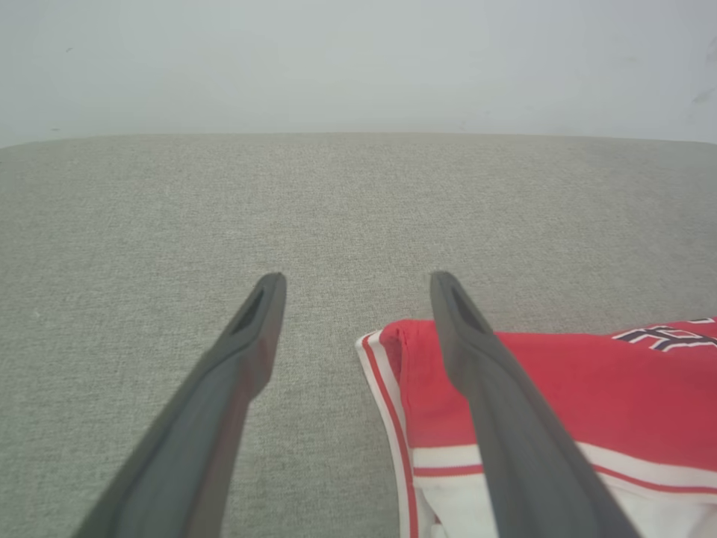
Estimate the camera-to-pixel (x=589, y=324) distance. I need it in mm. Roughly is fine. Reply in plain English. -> 235mm or so.
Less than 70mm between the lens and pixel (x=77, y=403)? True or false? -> False
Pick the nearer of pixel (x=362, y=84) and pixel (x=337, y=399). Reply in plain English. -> It looks like pixel (x=337, y=399) is nearer.
